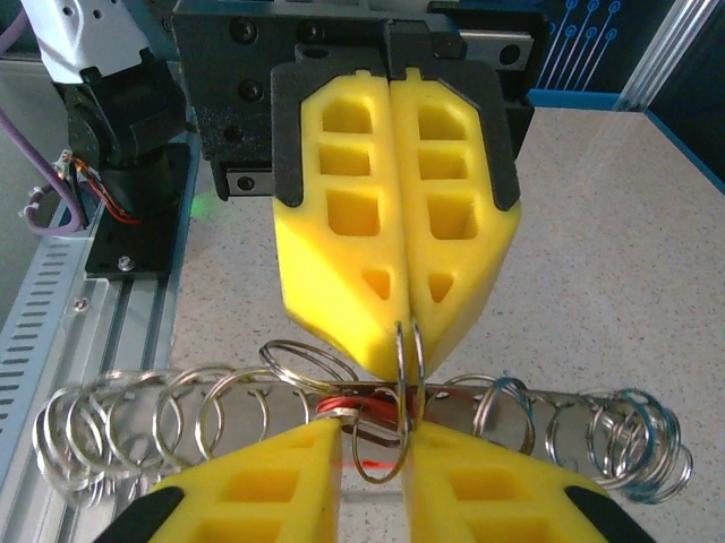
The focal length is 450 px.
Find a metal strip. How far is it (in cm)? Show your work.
Pixel: (681, 27)
Edges: (650, 43), (677, 61)
Span in the image = sqrt((677 - 650)^2 + (61 - 43)^2) = 32 px
Real span ≈ 5.4 cm
Distance = focal length * real span / span in the image = 450 * 5.4 / 32 = 75.9 cm
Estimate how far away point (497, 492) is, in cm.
7.1
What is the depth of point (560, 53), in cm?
73.3
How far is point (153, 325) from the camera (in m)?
0.37
